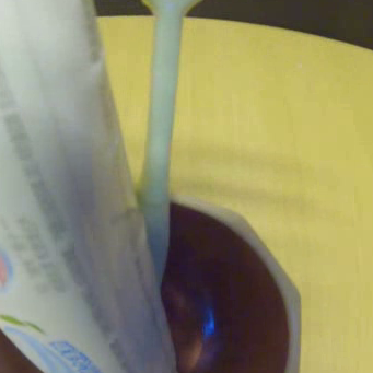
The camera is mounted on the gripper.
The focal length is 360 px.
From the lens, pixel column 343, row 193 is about 26.6 cm away.
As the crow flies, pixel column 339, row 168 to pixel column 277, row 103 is 8.2 cm.
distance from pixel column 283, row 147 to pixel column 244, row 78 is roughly 8.8 cm
